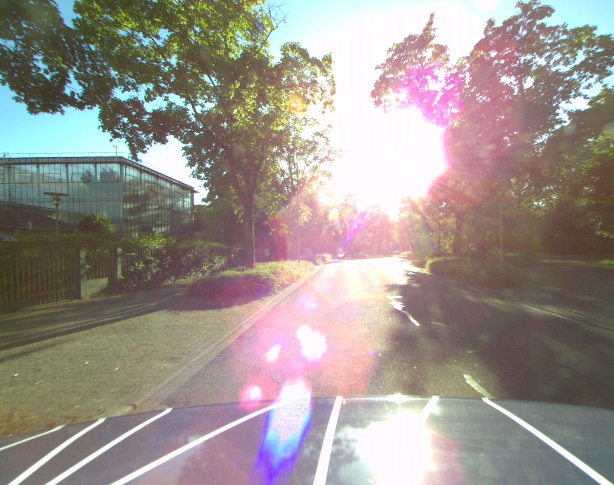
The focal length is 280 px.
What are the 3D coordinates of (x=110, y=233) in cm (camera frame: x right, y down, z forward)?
(-963, -41, 1549)

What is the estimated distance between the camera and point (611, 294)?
7.38 m

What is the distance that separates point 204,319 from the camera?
23.3 ft

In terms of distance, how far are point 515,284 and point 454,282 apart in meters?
3.25

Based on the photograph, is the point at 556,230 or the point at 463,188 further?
the point at 556,230

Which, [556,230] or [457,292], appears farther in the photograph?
[556,230]

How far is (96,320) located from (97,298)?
2.93 metres

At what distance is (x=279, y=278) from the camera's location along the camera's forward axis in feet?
37.1

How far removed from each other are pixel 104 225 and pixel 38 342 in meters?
11.0

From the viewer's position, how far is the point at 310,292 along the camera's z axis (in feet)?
37.5

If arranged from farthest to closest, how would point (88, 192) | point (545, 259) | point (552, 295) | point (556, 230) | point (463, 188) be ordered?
point (556, 230), point (88, 192), point (545, 259), point (463, 188), point (552, 295)

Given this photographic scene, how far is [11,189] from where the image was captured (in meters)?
35.0

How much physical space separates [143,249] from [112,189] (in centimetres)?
3034

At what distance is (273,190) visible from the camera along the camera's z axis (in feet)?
79.5

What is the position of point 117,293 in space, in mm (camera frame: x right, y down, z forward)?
(-6359, 1759, 10465)

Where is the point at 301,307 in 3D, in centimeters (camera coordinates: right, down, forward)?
(-12, 192, 839)

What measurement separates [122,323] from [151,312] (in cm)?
100

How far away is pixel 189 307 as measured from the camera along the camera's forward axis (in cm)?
823

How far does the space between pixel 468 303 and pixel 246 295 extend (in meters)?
6.76

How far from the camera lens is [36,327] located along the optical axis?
6.62 m

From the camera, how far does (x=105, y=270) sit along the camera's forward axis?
13.1m

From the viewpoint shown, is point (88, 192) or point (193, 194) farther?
point (193, 194)

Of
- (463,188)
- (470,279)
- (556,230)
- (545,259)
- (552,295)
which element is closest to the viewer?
(552,295)
